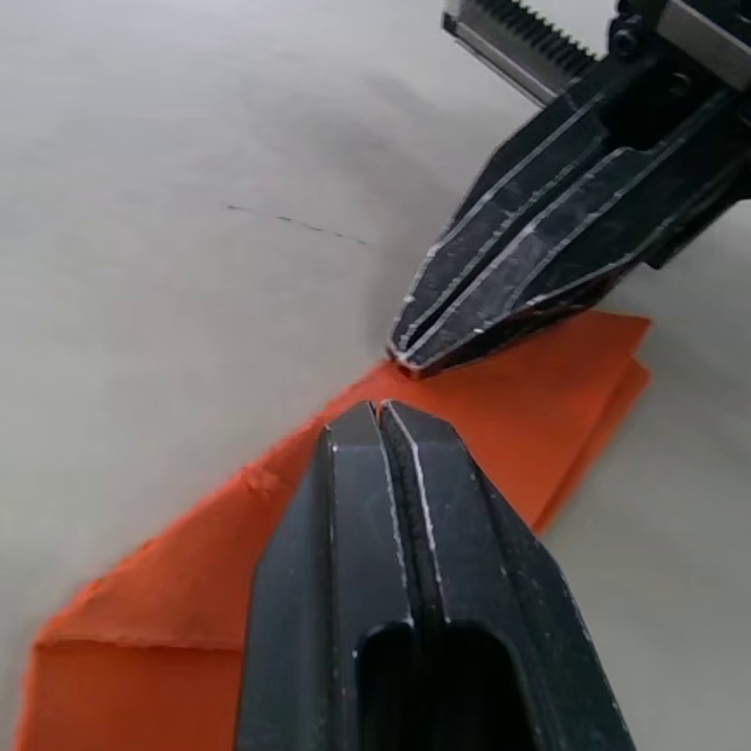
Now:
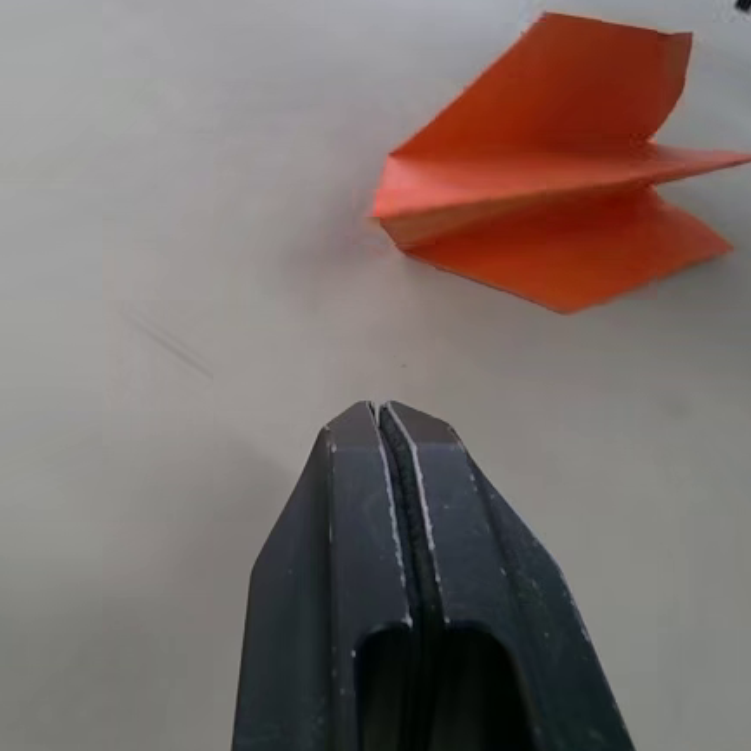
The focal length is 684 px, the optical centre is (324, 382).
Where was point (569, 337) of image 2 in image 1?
hidden
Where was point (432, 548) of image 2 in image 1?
on the gripper
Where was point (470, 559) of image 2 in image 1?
on the gripper
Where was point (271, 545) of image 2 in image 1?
on the gripper
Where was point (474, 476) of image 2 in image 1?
on the gripper
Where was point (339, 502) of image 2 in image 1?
on the gripper
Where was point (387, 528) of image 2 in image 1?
on the gripper
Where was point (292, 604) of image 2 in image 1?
on the gripper
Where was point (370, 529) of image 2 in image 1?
on the gripper
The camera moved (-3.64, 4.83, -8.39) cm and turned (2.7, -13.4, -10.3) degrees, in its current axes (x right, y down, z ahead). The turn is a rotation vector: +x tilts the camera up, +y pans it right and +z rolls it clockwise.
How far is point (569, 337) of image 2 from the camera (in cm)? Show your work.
Same point in image 1: hidden, so can't triangulate
Depth by eye ≈ 18.1 cm
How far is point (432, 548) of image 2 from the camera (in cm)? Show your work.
Same point in image 1: it moves with the camera, so can't triangulate
Depth by eye ≈ 6.3 cm
